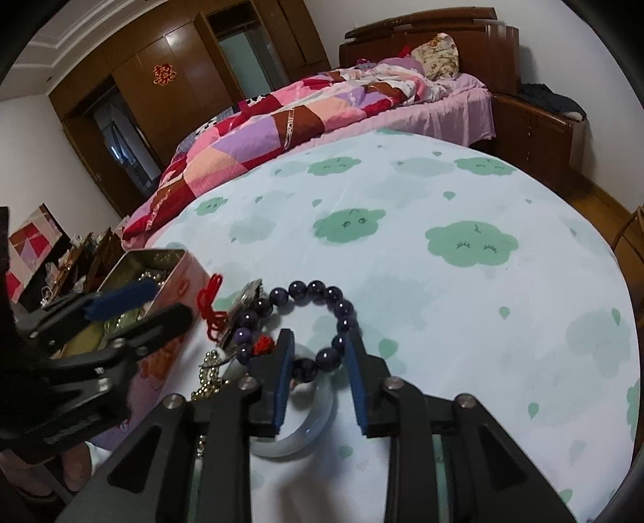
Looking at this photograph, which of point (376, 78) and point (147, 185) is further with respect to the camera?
point (147, 185)

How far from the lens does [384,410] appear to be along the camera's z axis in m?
0.070

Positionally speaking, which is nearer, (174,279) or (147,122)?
(174,279)

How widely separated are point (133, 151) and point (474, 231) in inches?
205.01

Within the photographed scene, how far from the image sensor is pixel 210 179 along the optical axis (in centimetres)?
78.5

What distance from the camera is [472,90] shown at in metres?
0.852

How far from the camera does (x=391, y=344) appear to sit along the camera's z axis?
13.4 centimetres

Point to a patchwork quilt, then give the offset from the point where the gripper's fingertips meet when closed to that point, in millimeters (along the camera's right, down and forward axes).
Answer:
(302, 117), offset (-48, -652, 694)

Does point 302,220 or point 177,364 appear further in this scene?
point 302,220

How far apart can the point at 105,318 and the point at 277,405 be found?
0.138 metres

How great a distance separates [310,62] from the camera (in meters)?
2.384

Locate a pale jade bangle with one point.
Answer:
[298,427]

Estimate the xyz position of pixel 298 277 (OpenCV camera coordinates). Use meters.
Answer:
(-0.013, 0.002, 0.195)

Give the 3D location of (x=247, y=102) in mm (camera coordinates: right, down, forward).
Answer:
(-577, -1484, 1690)

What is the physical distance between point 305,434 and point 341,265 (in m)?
0.121

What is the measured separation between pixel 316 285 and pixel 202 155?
2.989 feet

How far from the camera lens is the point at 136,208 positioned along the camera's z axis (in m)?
2.967

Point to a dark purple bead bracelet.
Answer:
(318, 298)

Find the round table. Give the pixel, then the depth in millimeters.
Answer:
(443, 201), 188 millimeters

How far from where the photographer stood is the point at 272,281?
0.203m

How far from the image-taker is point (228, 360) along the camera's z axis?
0.160m
